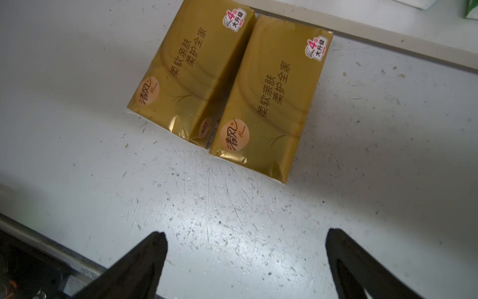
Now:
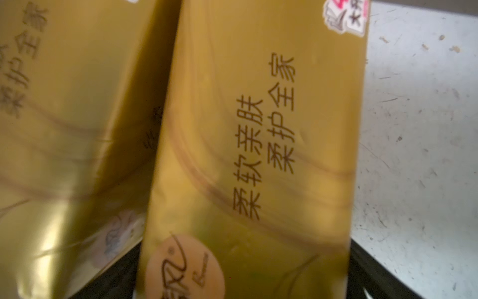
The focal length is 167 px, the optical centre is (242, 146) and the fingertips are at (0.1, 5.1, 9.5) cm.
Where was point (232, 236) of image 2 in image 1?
[255, 121]
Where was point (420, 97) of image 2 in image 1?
[375, 100]
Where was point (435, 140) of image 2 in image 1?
[380, 126]
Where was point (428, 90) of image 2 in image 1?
[380, 97]
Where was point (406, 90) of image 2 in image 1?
[366, 94]
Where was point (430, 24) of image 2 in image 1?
[388, 59]
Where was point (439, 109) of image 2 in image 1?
[386, 109]
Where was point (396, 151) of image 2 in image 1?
[354, 128]
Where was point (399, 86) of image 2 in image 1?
[363, 92]
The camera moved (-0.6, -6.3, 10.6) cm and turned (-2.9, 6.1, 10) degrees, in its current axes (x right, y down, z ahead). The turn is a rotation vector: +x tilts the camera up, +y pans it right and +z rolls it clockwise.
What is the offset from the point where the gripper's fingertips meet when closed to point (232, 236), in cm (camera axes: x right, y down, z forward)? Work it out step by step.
In image 1: (255, 121)
Lens distortion: small, but non-square pixels can throw off triangulation
Estimated depth ~ 6.1 cm
Right of the camera ~ -0.4 cm
Down from the camera ~ 3.1 cm
Offset = (right, down, depth) - fingertips = (-0.4, 3.1, 6.1) - (0.1, 5.1, 9.5) = (-0.5, -2.0, -3.4) cm
Between the fingers? no
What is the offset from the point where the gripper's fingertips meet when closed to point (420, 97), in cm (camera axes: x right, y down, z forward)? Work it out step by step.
In image 1: (375, 100)
Lens distortion: small
With the camera's turn undone = (375, 100) rotated by (2.9, -6.1, -10) degrees = (340, 75)
Parallax in x = 340 - 420 = -80 px
Pixels from centre = 340 - 242 = 98 px
Depth = (focal length * move right - pixels from centre * move ahead) / parallax = (167 * (-0.6) - 98 * 10.6) / (-80) = (-100.2 - 1038.8) / (-80) = -1139 / (-80) = 14.2 cm
Right of the camera ~ 15.2 cm
Down from the camera ~ -3.9 cm
Offset = (right, down, depth) - fingertips = (15.2, -3.9, 14.2) - (0.1, 5.1, 9.5) = (15.1, -9.0, 4.7) cm
Between the fingers? no
